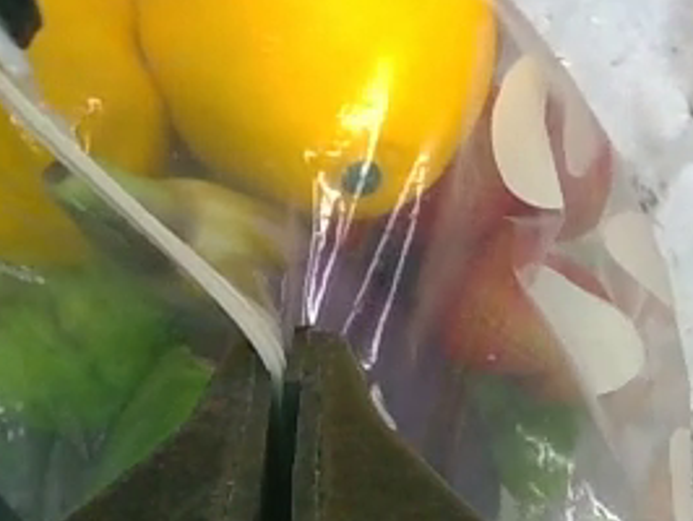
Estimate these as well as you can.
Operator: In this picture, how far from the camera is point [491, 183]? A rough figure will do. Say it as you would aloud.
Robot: Eighteen centimetres
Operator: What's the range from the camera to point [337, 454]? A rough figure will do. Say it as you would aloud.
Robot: Ten centimetres
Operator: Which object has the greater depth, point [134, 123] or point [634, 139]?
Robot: Point [634, 139]
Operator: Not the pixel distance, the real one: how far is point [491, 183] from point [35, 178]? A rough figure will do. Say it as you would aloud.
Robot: Eight centimetres
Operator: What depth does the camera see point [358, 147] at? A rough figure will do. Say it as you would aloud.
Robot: Seventeen centimetres
